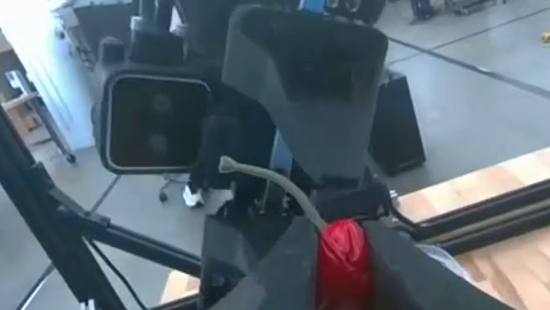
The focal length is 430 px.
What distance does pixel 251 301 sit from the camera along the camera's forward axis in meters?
0.07

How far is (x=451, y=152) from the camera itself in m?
2.54

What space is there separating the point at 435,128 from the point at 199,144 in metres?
2.95

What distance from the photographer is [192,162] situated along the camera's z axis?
0.703 feet

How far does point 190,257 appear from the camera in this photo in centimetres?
56.8

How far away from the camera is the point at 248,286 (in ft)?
0.23

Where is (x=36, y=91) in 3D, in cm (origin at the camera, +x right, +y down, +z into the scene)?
(-238.8, -63.4, 455.4)

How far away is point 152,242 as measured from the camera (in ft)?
1.85

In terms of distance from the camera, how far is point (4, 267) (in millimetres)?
3382

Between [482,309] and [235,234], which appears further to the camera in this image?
[235,234]

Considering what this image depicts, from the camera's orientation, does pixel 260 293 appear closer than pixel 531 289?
Yes

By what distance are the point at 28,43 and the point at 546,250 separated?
493.0 centimetres

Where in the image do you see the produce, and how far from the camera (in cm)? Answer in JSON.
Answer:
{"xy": [342, 265], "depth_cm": 9.1}

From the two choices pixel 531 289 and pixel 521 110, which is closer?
pixel 531 289

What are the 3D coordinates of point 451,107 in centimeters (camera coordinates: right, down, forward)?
(131.6, -35.2, 312.5)

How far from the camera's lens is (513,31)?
4146mm

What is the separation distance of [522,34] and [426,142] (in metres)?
2.15

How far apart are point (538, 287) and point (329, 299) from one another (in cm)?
49.0
